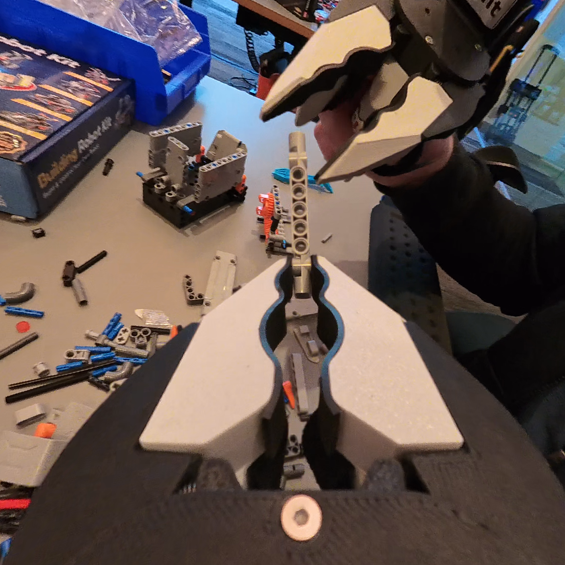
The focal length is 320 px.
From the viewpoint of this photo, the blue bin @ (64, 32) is 41.1 centimeters away.
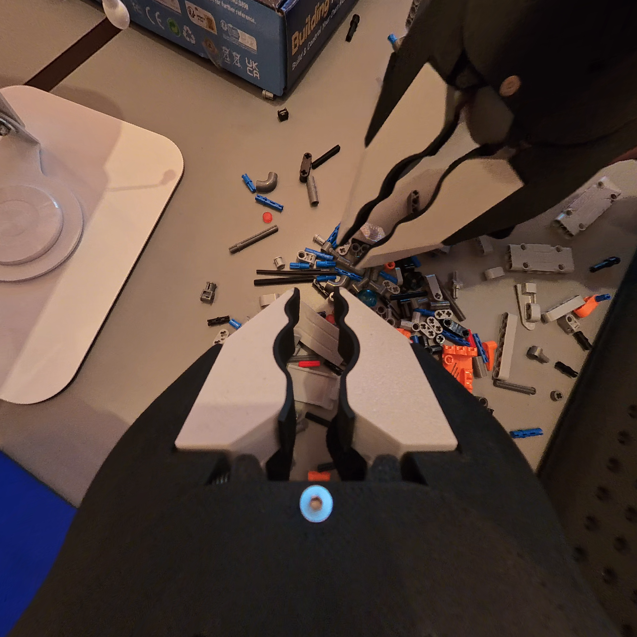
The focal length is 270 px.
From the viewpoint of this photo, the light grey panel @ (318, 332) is 19.3 centimeters away.
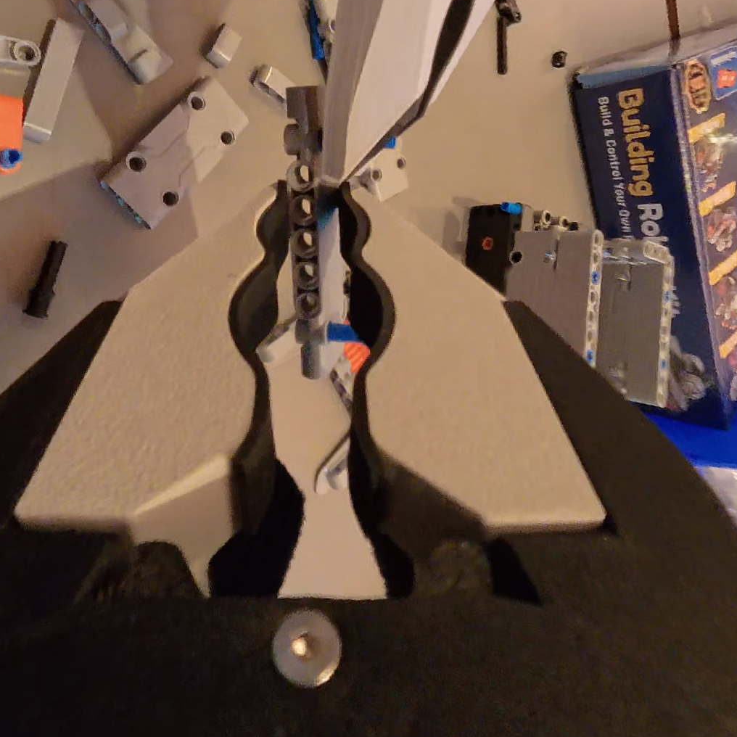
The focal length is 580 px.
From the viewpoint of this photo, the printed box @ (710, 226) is 35.1 centimeters away.
